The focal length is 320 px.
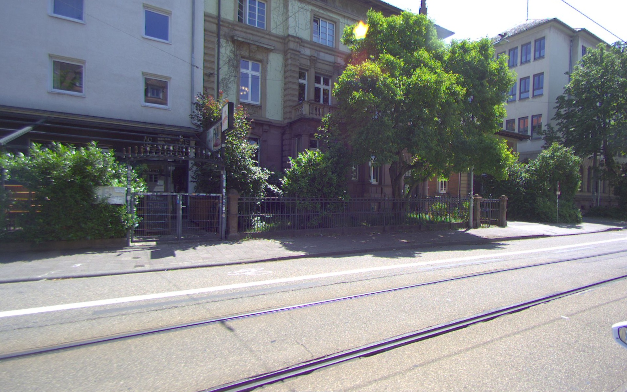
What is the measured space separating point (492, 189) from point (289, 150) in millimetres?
17465

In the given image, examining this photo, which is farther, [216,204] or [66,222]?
[216,204]

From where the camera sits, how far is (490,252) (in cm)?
931

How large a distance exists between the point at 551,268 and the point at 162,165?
1481cm

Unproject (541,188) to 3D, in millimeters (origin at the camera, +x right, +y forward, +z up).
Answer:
(16179, 23022, 699)

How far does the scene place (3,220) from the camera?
7.71 meters

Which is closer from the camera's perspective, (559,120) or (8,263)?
(8,263)

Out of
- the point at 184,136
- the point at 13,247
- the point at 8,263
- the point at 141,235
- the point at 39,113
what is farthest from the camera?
the point at 184,136

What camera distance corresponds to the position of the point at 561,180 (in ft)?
77.6

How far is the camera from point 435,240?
11826mm

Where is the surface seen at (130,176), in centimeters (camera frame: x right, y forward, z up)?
(-595, 1031, 67)

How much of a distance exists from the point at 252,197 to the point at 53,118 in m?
8.12

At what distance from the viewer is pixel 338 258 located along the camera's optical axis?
848 cm

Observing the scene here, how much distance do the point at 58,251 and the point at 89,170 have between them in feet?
6.77

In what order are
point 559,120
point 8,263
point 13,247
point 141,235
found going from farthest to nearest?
point 559,120 → point 141,235 → point 13,247 → point 8,263

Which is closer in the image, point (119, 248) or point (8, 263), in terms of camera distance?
point (8, 263)

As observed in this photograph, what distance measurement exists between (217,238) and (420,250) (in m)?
6.39

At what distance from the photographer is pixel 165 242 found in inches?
369

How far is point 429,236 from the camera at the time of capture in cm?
1268

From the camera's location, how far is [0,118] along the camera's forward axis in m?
11.8

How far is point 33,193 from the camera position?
7.94 metres

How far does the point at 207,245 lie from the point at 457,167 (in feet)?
35.4

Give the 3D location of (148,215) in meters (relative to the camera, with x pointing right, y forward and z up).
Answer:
(-5.57, 10.67, -0.53)
